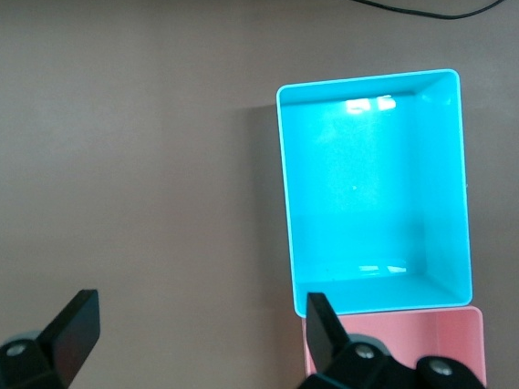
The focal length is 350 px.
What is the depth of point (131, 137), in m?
0.58
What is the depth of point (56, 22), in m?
0.58
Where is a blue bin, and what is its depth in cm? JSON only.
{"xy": [371, 145], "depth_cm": 56.0}
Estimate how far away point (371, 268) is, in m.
0.56
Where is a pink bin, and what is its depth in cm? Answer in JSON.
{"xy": [451, 333], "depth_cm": 54.2}
